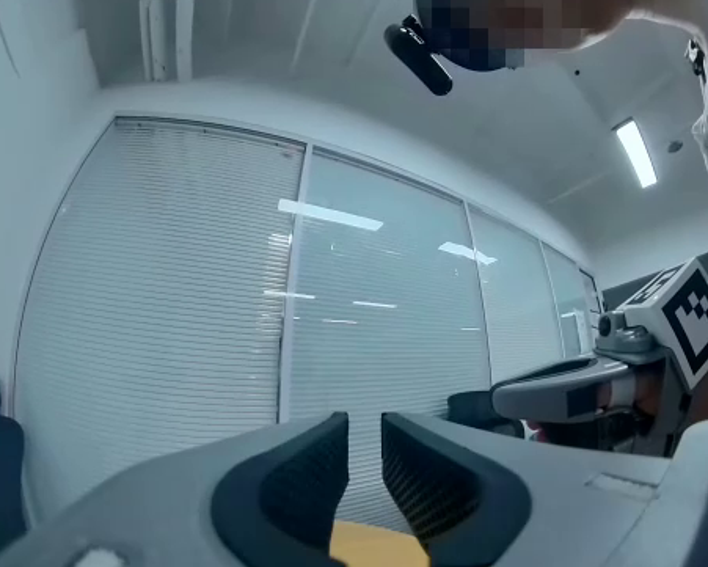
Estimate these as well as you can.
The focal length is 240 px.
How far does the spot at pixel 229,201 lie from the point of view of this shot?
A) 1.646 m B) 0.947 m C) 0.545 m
B
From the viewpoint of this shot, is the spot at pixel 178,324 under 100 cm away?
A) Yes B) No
A
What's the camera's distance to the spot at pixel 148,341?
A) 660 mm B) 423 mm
A
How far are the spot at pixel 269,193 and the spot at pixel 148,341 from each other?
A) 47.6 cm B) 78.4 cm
B
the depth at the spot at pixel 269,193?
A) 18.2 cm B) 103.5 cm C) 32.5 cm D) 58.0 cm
B
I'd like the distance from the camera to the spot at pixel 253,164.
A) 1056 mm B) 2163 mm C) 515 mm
A
